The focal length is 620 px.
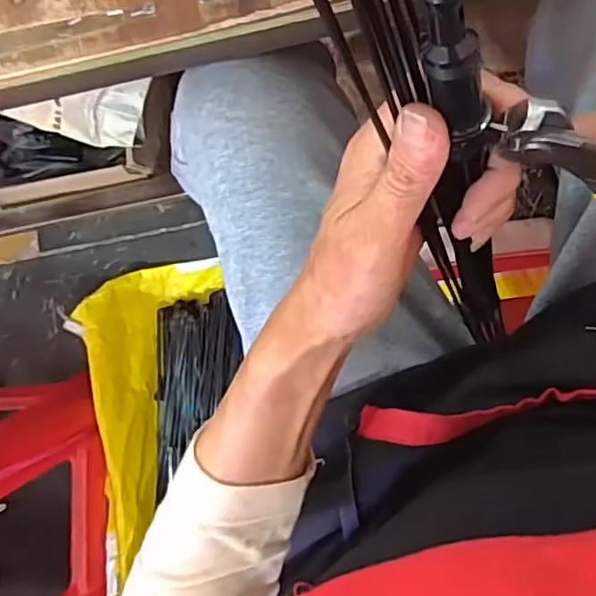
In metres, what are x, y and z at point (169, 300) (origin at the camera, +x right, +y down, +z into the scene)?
(-0.214, -0.009, 1.174)

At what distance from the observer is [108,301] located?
1130mm

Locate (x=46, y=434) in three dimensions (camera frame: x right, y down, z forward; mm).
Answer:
(-360, 190, 1056)

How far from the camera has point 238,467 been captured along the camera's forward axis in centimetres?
31.8

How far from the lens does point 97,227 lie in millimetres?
1187

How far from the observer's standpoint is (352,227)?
0.763 ft

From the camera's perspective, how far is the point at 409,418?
0.426m

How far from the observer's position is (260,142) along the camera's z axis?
16.24 inches

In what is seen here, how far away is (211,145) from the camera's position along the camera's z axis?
16.33 inches

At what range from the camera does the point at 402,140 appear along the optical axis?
20.5 cm

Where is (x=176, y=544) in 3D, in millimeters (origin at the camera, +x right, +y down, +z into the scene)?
(-55, 118, 349)

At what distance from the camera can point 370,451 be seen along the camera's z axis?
0.446 metres

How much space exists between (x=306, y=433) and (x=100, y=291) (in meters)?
0.865
